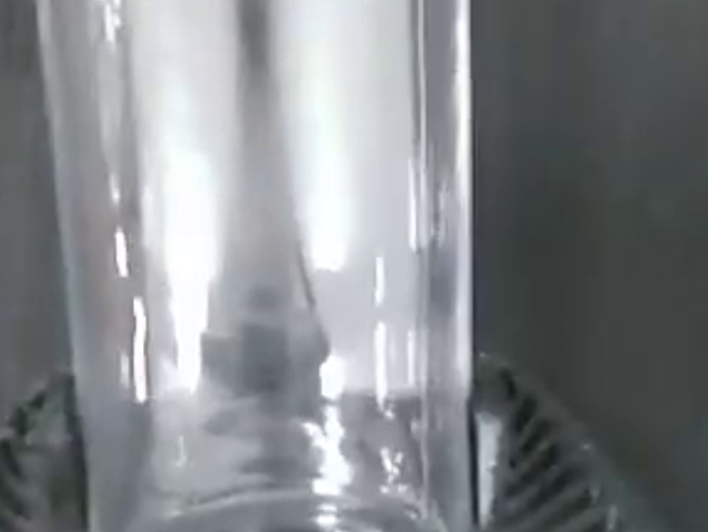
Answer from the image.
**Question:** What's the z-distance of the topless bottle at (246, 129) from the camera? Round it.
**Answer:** ~13 cm

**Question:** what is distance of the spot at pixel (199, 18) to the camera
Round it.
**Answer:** ~13 cm

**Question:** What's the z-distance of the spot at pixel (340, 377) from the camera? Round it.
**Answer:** ~13 cm

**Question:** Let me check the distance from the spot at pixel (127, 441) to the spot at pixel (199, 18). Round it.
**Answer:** ~5 cm

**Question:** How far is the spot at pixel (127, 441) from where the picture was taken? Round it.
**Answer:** ~13 cm

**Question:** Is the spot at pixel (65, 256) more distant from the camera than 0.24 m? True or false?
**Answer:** False

